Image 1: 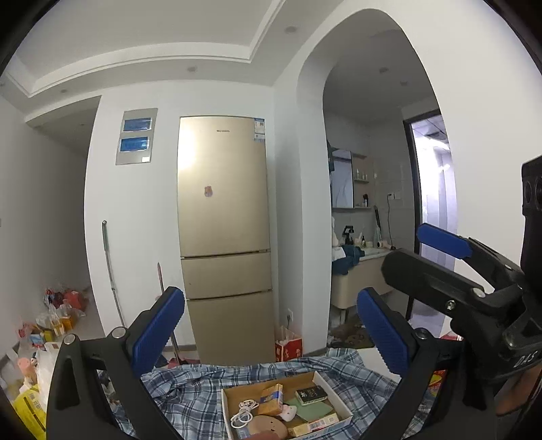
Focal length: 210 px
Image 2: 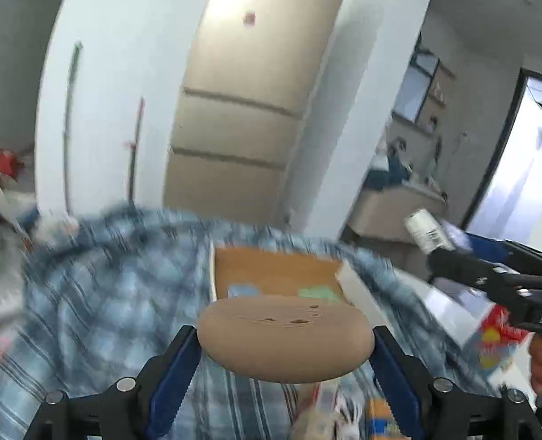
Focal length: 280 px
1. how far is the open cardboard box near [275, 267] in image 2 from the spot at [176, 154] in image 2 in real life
0.82 m
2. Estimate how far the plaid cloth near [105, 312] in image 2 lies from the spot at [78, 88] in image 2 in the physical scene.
1.55 m
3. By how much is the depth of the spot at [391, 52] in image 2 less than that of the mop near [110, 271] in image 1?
0.18 m
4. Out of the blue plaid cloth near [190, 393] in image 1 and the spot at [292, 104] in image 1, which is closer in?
The blue plaid cloth near [190, 393] in image 1
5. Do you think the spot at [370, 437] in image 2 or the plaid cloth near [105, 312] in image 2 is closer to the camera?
The spot at [370, 437] in image 2
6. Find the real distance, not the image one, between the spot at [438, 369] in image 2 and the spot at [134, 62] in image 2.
1.75 m
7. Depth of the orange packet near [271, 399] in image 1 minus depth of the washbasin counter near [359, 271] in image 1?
-1.18 m
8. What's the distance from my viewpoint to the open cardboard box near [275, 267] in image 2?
0.45 m
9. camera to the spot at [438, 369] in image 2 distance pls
0.31 m
